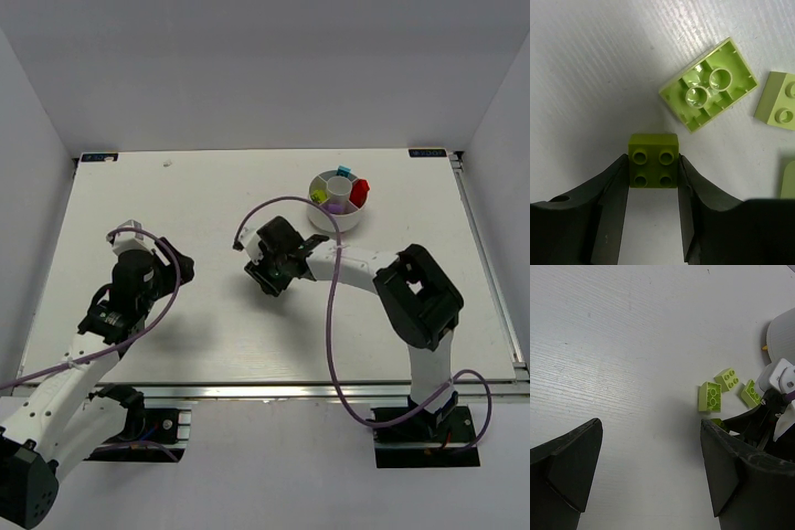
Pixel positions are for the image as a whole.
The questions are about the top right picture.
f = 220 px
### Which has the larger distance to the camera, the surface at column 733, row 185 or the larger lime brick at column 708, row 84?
the surface at column 733, row 185

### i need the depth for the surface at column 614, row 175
about 10.5 cm

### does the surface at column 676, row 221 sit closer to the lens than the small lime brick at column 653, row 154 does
no

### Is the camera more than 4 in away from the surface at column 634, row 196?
yes

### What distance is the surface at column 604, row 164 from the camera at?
about 15.8 cm

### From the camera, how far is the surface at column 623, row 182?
about 11.7 cm

